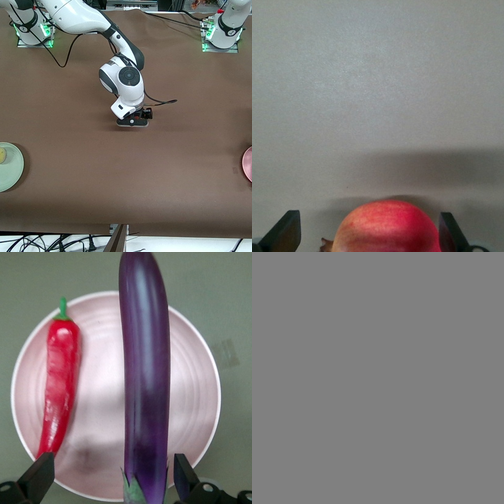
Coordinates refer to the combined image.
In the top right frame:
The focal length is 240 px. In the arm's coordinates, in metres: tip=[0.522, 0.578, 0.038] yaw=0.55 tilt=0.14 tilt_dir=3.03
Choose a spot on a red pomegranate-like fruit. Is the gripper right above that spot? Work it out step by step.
Red pomegranate-like fruit: at (385, 240)
Where the gripper would land: (371, 217)
Offset right in the picture ~ 0.011 m
Offset up in the picture ~ -0.011 m
Picture right, in the arm's axes = (cos(yaw), sin(yaw)) = (cos(0.55), sin(0.55)) = (0.853, 0.523)
Picture up, in the arm's axes = (-sin(yaw), cos(yaw)) = (-0.523, 0.853)
Move = offset right * picture right + offset up * picture up = 0.011 * (0.853, 0.523) + (-0.011) * (-0.523, 0.853) = (0.015, -0.004) m
Goal = tip + move = (0.522, 0.578) + (0.015, -0.004) = (0.537, 0.574) m
Distance to move = sqrt(0.015**2 + (-0.004)**2) = 0.016 m
Lined up (within 0.02 m)? 0.016 < 0.02, so yes
